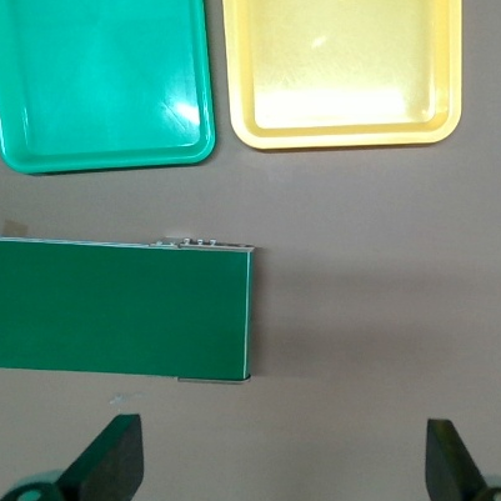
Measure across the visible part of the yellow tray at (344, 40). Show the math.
Real size: about 26.5 cm
Edge pixels: (226, 50), (460, 50)
Size in pixels = 460 - 226 = 234 px
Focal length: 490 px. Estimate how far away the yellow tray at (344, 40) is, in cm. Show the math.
Distance from the camera = focal length * real size / size in pixels = 490 * 26.5 / 234 = 55.5 cm
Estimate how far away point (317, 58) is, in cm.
56.7
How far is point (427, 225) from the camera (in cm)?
59.8
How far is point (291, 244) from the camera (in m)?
0.60
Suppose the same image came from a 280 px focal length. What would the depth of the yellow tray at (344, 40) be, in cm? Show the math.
Distance from the camera = focal length * real size / size in pixels = 280 * 26.5 / 234 = 31.7 cm
